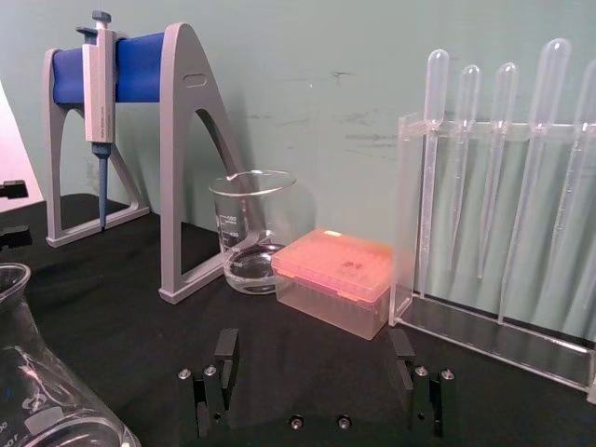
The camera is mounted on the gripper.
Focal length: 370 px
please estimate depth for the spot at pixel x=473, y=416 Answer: approx. 0.248 metres
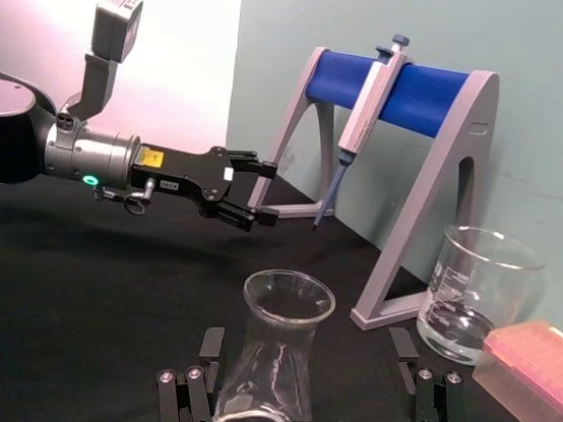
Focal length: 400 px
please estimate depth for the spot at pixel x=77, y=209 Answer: approx. 0.563 metres
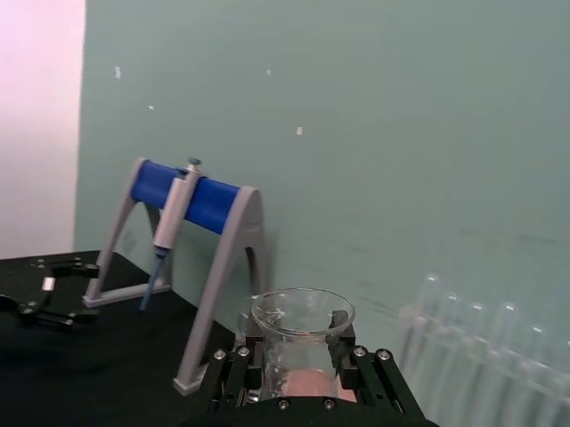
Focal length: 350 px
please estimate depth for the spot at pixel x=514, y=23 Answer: approx. 0.338 metres
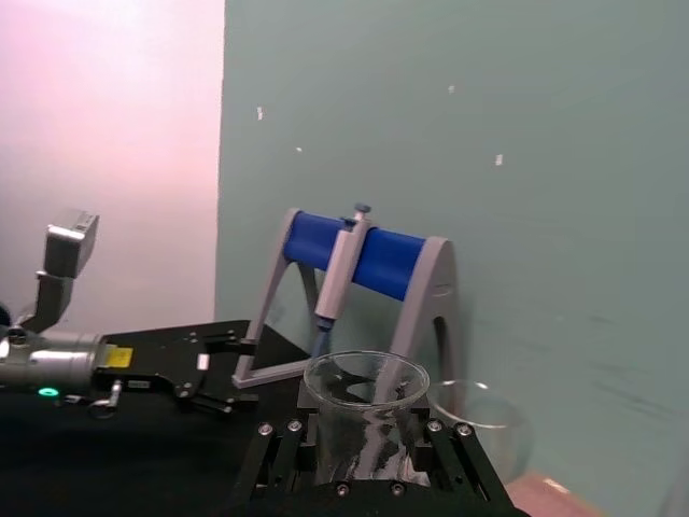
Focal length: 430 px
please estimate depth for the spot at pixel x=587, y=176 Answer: approx. 0.388 metres
